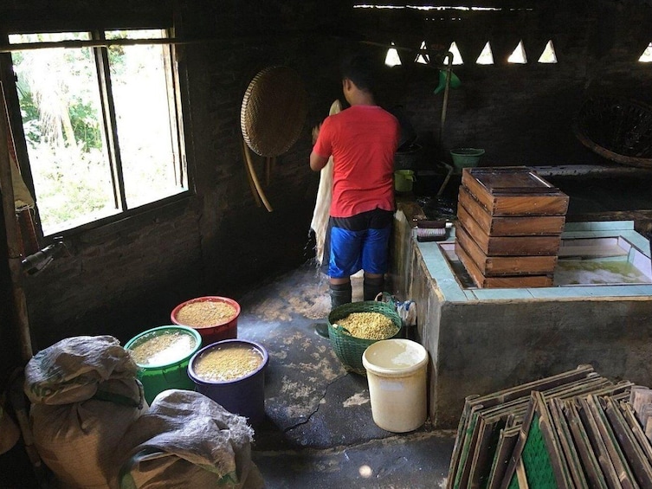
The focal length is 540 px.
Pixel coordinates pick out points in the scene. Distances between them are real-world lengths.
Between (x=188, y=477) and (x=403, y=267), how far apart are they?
8.70 ft

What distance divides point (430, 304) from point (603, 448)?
1441 mm

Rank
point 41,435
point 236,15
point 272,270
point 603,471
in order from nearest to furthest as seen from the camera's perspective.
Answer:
point 603,471 < point 41,435 < point 236,15 < point 272,270

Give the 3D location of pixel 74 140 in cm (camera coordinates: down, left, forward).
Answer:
(-72, 176, 380)

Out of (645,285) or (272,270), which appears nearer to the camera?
(645,285)

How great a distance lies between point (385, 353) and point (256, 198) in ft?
8.02

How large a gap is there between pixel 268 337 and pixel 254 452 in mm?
1353

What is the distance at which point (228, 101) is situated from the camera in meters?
4.99

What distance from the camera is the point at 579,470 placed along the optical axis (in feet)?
6.79

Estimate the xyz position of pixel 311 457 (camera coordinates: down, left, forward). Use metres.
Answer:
(1.30, 0.09, 3.32)

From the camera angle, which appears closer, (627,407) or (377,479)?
(627,407)

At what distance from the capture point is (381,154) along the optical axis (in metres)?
4.11

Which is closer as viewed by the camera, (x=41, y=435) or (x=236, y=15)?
(x=41, y=435)

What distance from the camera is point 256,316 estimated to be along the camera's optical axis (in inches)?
198

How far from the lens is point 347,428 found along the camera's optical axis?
3.55 meters

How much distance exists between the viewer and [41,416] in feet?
8.29

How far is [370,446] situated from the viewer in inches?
134

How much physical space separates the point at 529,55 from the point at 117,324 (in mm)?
5507

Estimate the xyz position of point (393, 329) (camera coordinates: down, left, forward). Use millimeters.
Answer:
(620, -494, 3970)

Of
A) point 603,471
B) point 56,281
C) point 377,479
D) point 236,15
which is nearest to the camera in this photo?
point 603,471

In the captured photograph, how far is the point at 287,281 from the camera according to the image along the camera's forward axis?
580cm

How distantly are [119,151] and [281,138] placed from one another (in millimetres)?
1514

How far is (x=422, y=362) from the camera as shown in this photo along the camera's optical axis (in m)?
3.36
